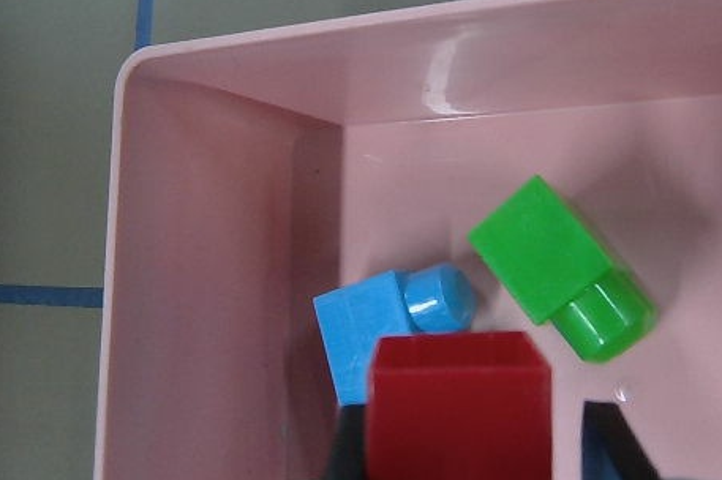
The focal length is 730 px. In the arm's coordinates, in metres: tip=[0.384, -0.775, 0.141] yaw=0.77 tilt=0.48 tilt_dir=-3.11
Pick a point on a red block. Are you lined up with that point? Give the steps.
Red block: pixel (457, 447)
Going straight down, the gripper lands at: (477, 444)
Gap right in the image ≈ 0.008 m (measured in the arm's xy plane; from this camera angle, the point appears left of the landing spot)
Gap up in the image ≈ 0.005 m
Image right, in the arm's axes = (cos(yaw), sin(yaw)) = (cos(0.77), sin(0.77)) = (0.718, 0.696)
Image up, in the arm's axes = (-sin(yaw), cos(yaw)) = (-0.696, 0.718)
Move = gap right * image right + gap up * image up = 0.008 * (0.718, 0.696) + 0.005 * (-0.696, 0.718) = (0.002, 0.009) m
New position = tip + move = (0.384, -0.775) + (0.002, 0.009) = (0.386, -0.766) m
Length of the move = sqrt(0.002^2 + 0.009^2) = 0.009 m
Lined up (within 0.02 m)? 0.009 < 0.02, so yes
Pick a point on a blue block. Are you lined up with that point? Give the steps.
Blue block: pixel (394, 302)
Going straight down, the gripper lands at: (477, 444)
Gap right in the image ≈ -0.064 m
Gap up in the image ≈ 0.036 m
Image right, in the arm's axes = (cos(yaw), sin(yaw)) = (cos(0.77), sin(0.77)) = (0.718, 0.696)
Image up, in the arm's axes = (-sin(yaw), cos(yaw)) = (-0.696, 0.718)
Move = gap right * image right + gap up * image up = -0.064 * (0.718, 0.696) + 0.036 * (-0.696, 0.718) = (-0.071, -0.019) m
New position = tip + move = (0.384, -0.775) + (-0.071, -0.019) = (0.313, -0.794) m
Length of the move = sqrt((-0.071)^2 + (-0.019)^2) = 0.073 m
Lined up (within 0.02 m)? 0.073 >= 0.02, so no
